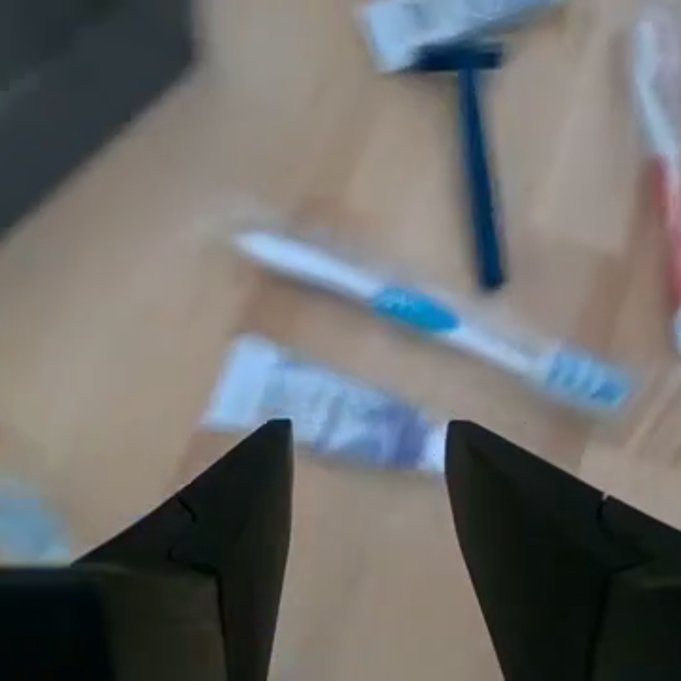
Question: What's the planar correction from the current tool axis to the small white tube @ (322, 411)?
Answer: 8 millimeters left / 46 millimeters down.

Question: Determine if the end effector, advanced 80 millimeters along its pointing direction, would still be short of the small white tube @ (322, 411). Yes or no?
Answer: Yes.

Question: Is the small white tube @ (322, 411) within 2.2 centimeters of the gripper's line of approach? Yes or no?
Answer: No.

